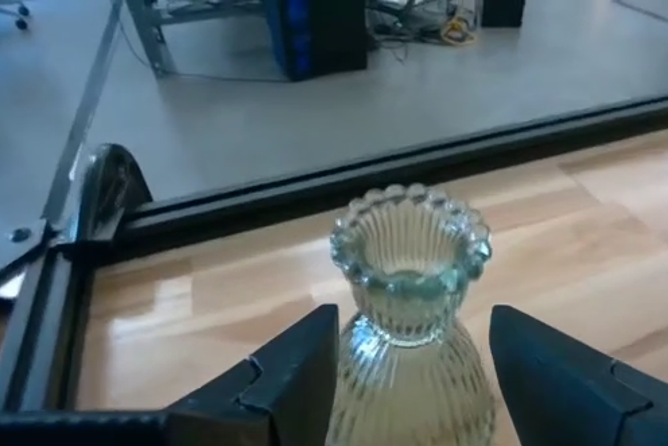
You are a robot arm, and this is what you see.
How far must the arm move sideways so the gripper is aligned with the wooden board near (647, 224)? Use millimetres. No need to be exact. right by 138
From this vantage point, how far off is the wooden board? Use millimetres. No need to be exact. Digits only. 238
